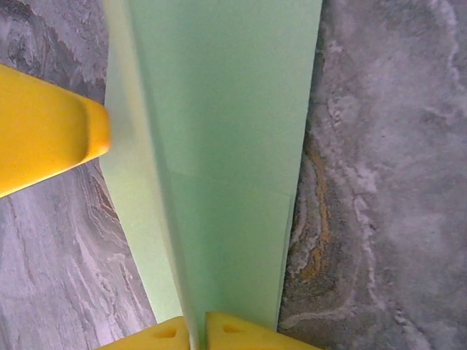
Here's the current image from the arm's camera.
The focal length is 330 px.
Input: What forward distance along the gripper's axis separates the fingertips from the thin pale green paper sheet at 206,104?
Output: 32 mm
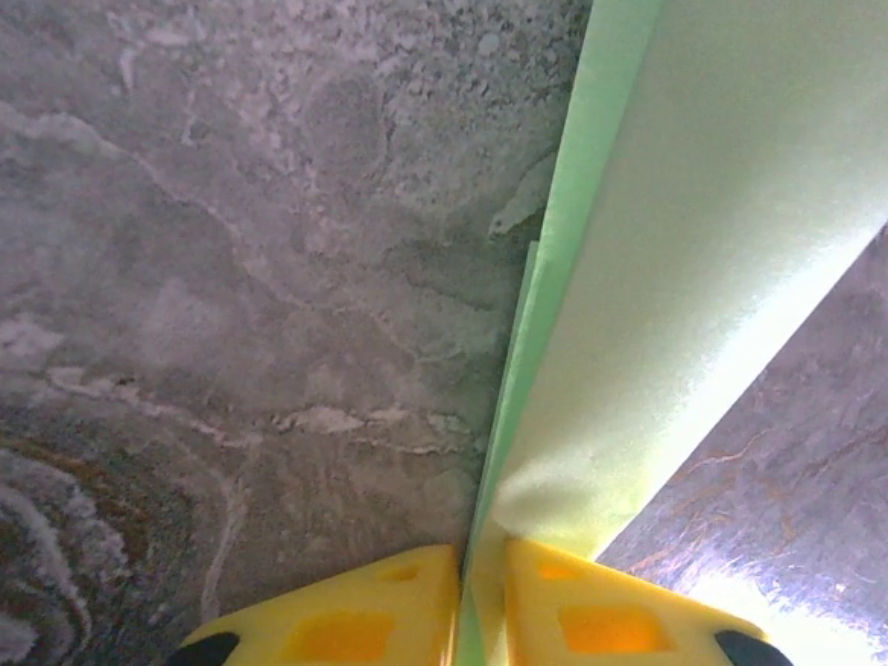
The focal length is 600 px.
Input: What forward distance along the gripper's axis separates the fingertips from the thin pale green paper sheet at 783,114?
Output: 31 mm
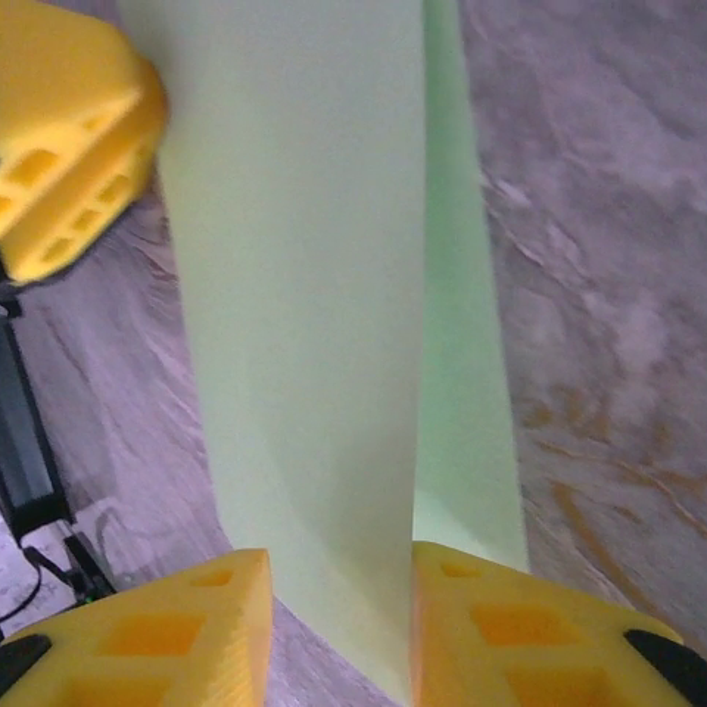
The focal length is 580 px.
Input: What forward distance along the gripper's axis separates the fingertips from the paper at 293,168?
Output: 44 mm
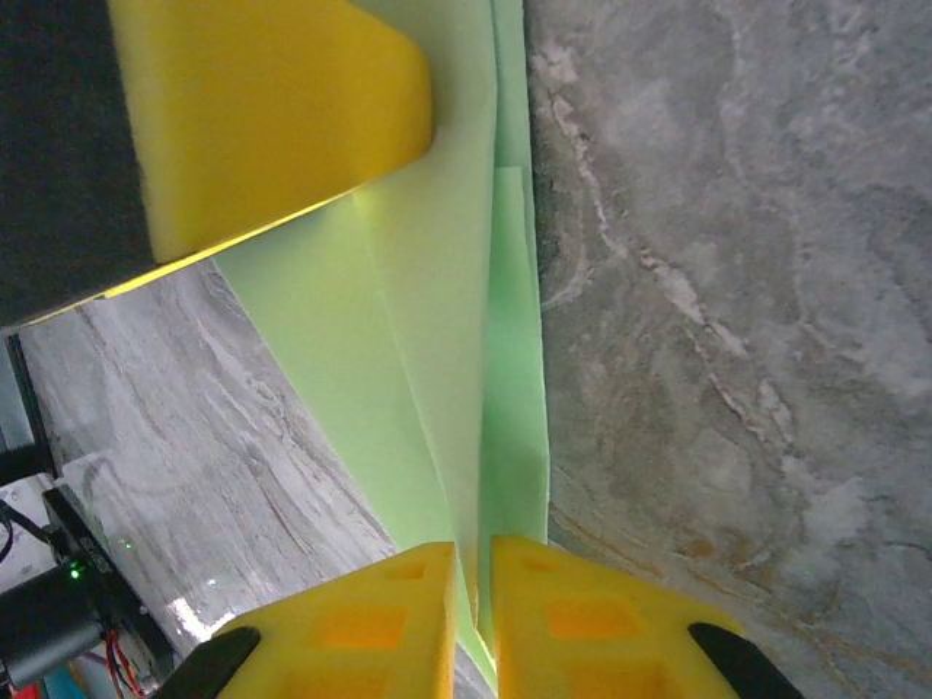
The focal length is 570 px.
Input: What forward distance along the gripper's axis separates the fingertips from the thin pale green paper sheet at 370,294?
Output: 34 mm
